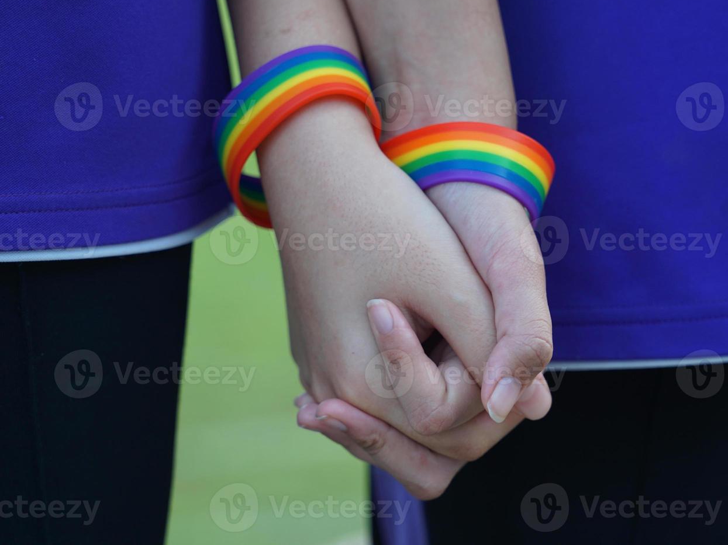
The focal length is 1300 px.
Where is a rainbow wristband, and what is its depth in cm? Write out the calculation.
Pixel: (276, 107)
Opposite edges: (223, 171), (345, 51)
Span in pixels = sqrt((345 - 223)**2 + (171 - 51)**2) = 171 px
Physical span ~ 6.4 cm
Depth = focal length * physical span / span in pixels = 1300 * 6.4 / 171 = 48.7 cm
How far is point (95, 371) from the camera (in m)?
0.471
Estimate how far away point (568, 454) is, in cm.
55.0
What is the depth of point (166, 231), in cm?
47.7
